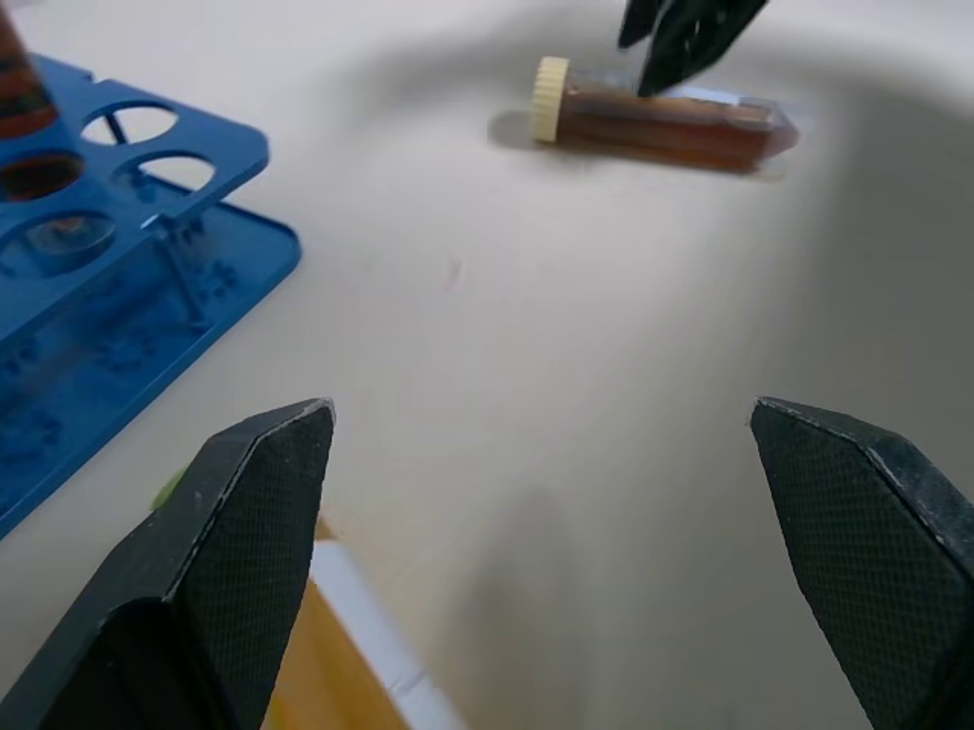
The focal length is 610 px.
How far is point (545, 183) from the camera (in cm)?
24.2
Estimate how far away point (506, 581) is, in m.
0.139
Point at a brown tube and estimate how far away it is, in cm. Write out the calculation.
Position in the image: (586, 110)
Edge pixels: (534, 96), (789, 148)
Span in the image = sqrt((789 - 534)^2 + (148 - 96)^2) = 260 px
Real span: about 10.8 cm
Depth = focal length * real span / span in the image = 610 * 10.8 / 260 = 25.3 cm
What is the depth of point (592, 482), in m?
0.155
